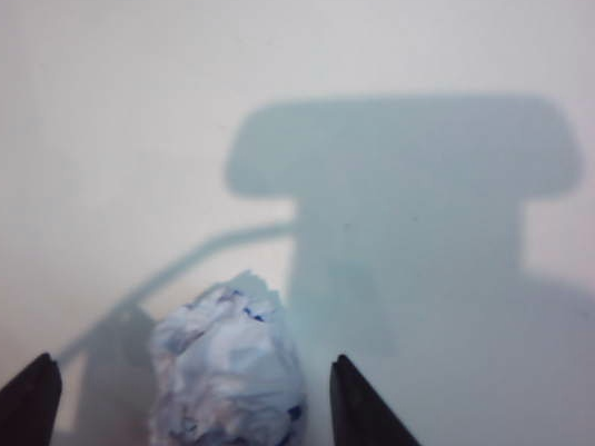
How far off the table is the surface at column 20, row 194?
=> about 0.0 centimetres
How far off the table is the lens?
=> about 13.0 centimetres
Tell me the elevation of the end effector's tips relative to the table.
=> about 3.4 centimetres
